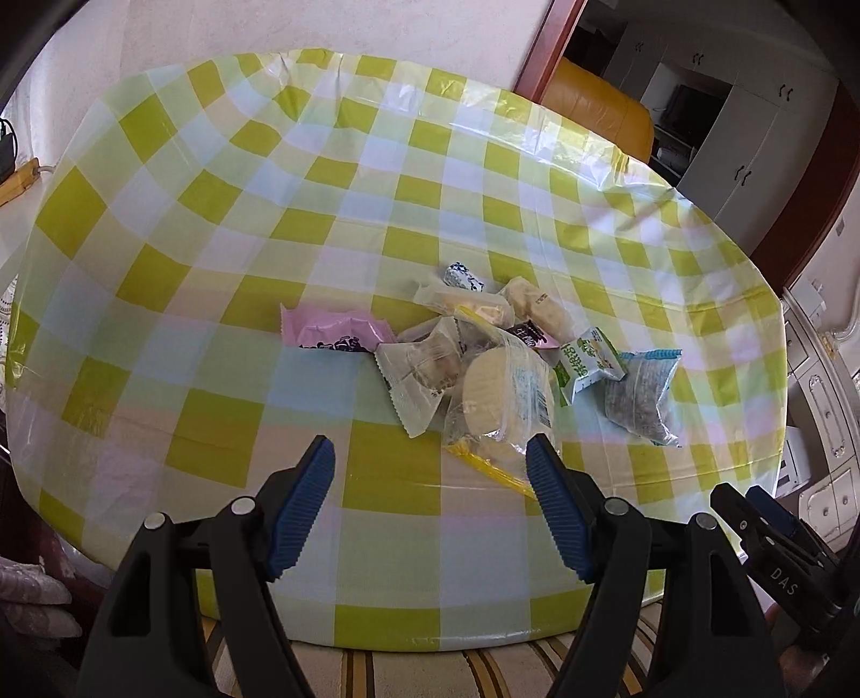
Edge to edge, the pink packet @ (x=333, y=336) spans 24 millimeters.
Seen from the camera, the pink packet @ (x=333, y=336) lies at a depth of 203 millimeters.
Going straight from the green-and-white packet @ (x=588, y=363) to the pink packet @ (x=333, y=336) covers 192 millimeters.
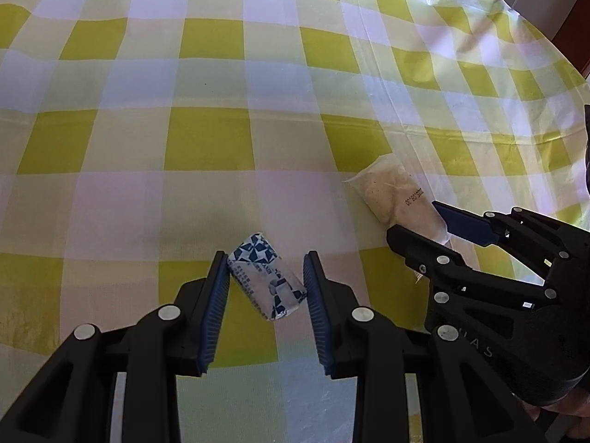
Edge to edge, the small blue-and-white wrapped snack spans 21 millimeters.
Seen from the camera, the table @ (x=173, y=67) lies at a depth of 205 millimeters.
Going straight from the small blue-and-white wrapped snack @ (x=268, y=284) to the table covers 182 millimeters.
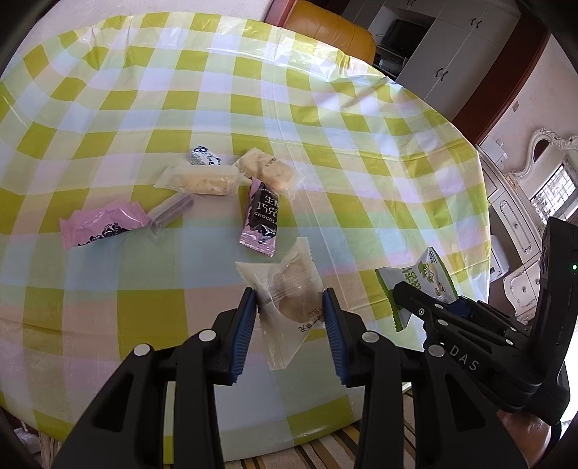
Edge to edge, the pink chocolate bar spans 29 millimeters.
Seen from the camera, the pink chocolate bar lies at a depth of 187 millimeters.
Going straight from the pink chocolate bar @ (x=260, y=218) to the checked tablecloth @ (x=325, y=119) covers 304 millimeters.
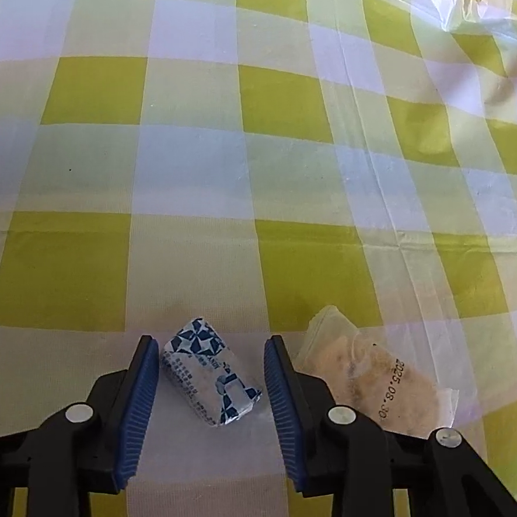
Seen from the camera, the table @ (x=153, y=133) lies at a depth of 178 millimeters.
Going straight from the table to the small blue-and-white wrapped snack @ (x=212, y=377) covers 126 millimeters.
